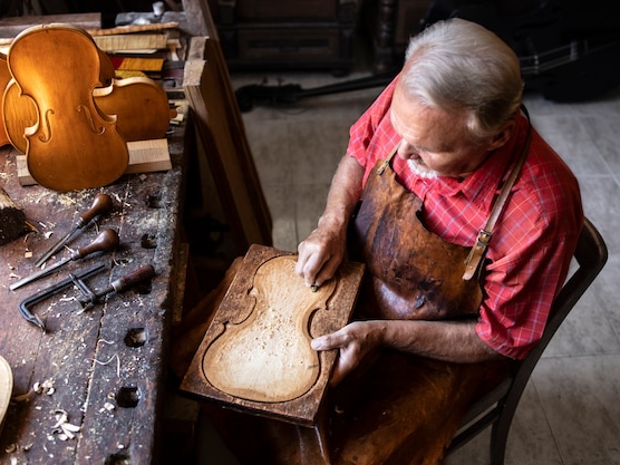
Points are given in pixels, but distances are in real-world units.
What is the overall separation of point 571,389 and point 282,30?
8.43ft

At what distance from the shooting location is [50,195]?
156 cm

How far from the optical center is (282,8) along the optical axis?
3492 mm

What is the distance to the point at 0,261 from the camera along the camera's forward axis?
1402mm

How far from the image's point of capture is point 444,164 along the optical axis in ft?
4.18

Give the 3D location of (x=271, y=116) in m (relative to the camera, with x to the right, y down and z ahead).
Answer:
(-0.24, -0.72, 3.57)

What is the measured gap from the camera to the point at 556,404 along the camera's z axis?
226 centimetres

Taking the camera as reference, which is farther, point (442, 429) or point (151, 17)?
point (151, 17)

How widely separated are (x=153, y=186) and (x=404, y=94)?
0.76 meters

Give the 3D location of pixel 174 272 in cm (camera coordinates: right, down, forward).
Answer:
(-33, 10, 143)

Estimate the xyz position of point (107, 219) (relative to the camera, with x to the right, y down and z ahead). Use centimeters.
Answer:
(-53, -3, 151)

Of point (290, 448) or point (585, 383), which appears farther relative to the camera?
point (585, 383)

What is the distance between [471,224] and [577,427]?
1.30m

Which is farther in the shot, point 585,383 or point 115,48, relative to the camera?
point 585,383

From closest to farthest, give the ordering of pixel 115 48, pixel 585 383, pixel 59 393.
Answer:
pixel 59 393 < pixel 115 48 < pixel 585 383

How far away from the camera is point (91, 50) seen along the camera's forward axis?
55.9 inches

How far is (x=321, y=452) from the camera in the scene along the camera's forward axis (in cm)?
134

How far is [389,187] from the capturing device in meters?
1.50

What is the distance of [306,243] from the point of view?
1.49 m

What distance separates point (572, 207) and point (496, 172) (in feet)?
0.59

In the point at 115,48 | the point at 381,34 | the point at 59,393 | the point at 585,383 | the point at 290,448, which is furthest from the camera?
the point at 381,34

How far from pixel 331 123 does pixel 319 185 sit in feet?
1.88

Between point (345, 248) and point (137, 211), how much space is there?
0.56m
